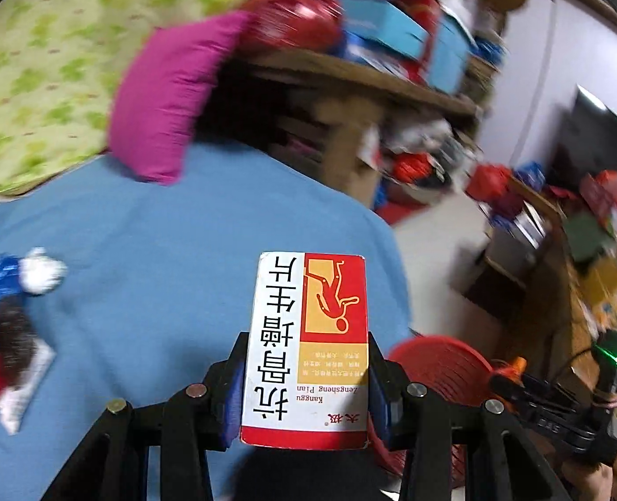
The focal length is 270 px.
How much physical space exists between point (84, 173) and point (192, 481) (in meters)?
0.744

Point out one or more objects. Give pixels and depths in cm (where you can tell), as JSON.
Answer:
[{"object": "blue bedsheet", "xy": [149, 241], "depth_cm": 33.2}, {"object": "red mesh basket", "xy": [440, 360]}, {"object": "flat medicine box", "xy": [308, 351], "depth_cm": 9.4}, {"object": "magenta pillow", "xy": [166, 99], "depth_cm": 38.3}, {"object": "green-patterned quilt", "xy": [29, 68]}]

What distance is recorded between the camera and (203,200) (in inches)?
16.71

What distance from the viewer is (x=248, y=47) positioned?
1.308ft

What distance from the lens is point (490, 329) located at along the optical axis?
83.7 centimetres

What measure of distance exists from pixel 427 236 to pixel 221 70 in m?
1.115

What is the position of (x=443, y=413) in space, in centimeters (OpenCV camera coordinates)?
(3.8, 4.4, 5.8)

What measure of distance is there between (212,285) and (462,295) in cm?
99.3

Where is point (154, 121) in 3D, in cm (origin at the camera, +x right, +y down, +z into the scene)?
(-27.4, -24.0, 39.5)

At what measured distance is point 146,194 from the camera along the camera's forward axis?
0.416m

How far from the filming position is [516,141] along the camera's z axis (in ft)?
5.283

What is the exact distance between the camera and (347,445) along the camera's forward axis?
2.98 inches

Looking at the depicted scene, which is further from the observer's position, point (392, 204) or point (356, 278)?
point (392, 204)

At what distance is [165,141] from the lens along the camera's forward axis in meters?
0.422

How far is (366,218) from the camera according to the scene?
422mm

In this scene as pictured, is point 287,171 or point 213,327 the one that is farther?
point 287,171

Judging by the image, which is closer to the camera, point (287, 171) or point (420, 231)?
point (287, 171)

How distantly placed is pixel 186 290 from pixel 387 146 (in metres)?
1.082
